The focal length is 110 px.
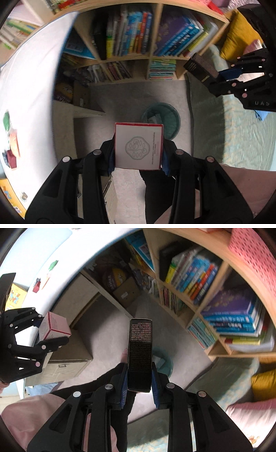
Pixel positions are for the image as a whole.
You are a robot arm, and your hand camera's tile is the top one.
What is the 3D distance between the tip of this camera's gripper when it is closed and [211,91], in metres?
0.128

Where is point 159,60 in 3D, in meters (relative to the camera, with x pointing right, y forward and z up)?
(0.146, 0.682, 0.332)

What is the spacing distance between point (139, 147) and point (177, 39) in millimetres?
502

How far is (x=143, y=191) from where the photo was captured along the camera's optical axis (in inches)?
31.69

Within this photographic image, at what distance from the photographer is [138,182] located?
82.0 centimetres

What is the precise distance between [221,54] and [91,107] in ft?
3.609

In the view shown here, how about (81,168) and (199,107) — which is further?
(199,107)

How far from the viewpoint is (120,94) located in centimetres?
92.0

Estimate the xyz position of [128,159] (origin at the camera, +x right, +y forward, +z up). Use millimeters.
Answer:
(-8, 79, -42)

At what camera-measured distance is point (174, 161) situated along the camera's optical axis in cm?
6.9

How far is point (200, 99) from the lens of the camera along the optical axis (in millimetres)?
704

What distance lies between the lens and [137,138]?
3.19 inches

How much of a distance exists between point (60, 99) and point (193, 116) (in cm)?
100.8

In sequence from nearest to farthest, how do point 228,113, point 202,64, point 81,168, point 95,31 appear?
point 81,168, point 202,64, point 95,31, point 228,113

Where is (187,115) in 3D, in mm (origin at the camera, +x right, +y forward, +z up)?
(438, 898, -73)

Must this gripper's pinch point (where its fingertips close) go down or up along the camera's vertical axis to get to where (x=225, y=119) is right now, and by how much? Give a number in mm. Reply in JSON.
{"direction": "down", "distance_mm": 33}

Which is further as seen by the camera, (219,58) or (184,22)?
(219,58)

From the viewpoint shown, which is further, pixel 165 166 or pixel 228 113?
pixel 228 113

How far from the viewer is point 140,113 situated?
0.905 meters

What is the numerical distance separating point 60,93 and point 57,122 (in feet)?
1.392

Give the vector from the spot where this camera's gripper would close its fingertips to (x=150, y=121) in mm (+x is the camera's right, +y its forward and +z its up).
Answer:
(90, 694, -73)

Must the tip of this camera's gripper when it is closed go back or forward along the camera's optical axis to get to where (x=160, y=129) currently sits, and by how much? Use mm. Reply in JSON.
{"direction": "back", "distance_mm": 48}

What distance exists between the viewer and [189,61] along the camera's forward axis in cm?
13.3

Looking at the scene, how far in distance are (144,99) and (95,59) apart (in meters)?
0.525

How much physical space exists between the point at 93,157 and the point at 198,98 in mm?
830

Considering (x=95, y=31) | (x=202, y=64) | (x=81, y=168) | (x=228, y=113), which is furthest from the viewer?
(x=228, y=113)

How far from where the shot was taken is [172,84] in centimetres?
93.3
